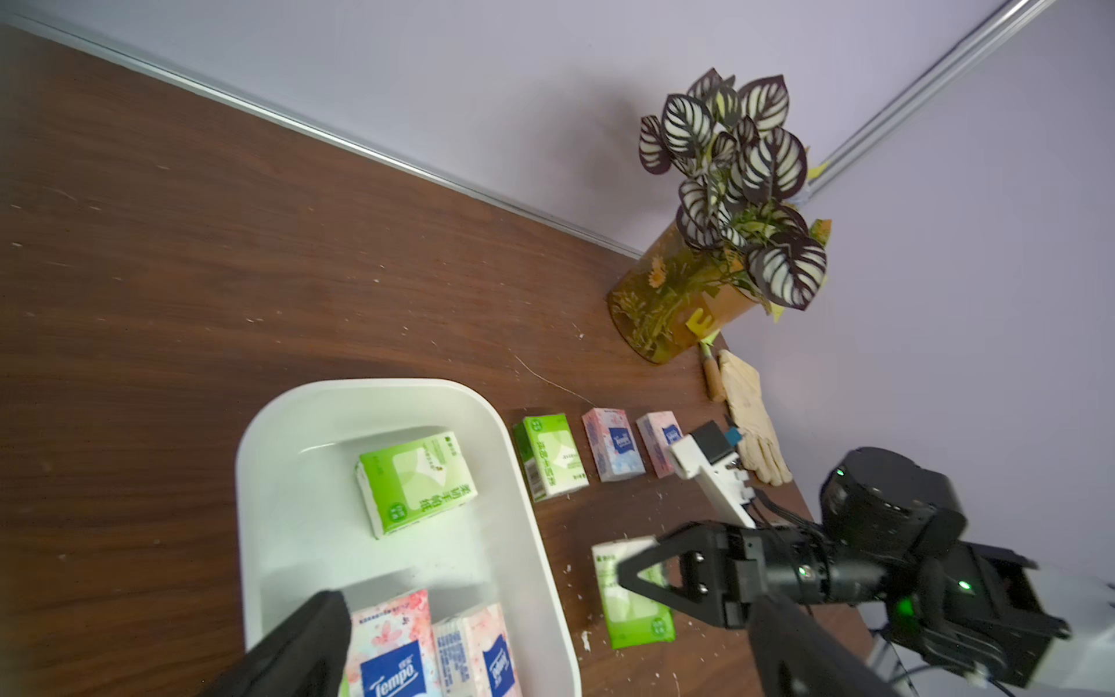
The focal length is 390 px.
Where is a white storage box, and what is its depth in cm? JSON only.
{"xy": [474, 555], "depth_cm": 30.9}
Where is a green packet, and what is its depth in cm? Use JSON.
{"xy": [636, 618], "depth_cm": 31.3}
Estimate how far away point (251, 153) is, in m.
0.364
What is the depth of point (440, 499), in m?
0.284
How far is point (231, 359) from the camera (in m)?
0.275
